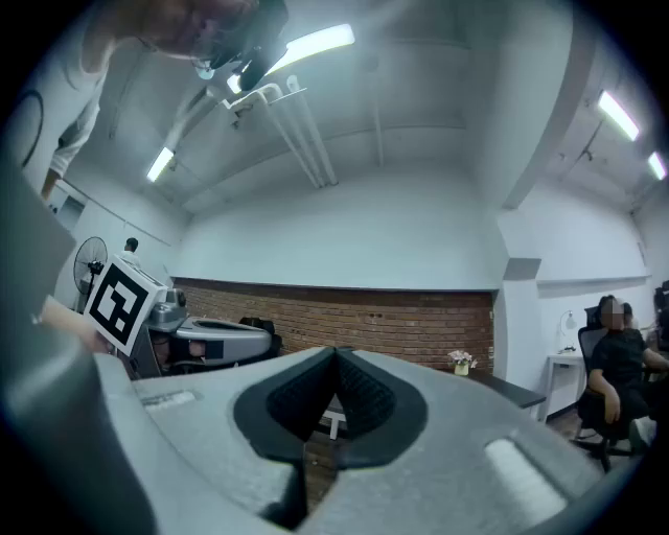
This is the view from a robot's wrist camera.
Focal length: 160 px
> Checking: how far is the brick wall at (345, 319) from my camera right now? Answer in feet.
4.8 ft
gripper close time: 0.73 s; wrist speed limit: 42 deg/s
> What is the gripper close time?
The gripper close time is 0.73 s.
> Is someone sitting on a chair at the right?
Yes, in a black shirt
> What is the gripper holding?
Nothing, it's empty
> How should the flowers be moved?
Grip the pot gently and keep it upright so the blooms aren't crushed.
